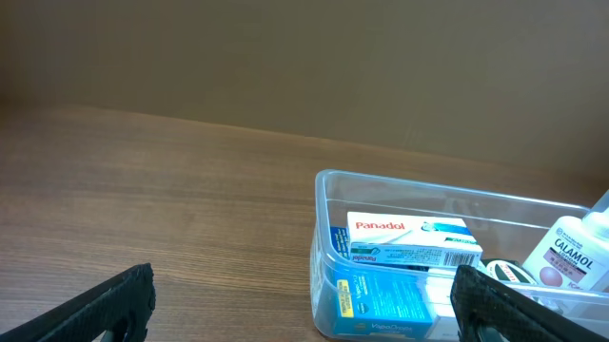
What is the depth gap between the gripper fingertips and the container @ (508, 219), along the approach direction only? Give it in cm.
21.3 cm.
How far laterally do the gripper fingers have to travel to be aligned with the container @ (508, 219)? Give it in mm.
Right: 227 mm.
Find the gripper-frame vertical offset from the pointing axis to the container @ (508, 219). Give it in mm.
Down: 127 mm.
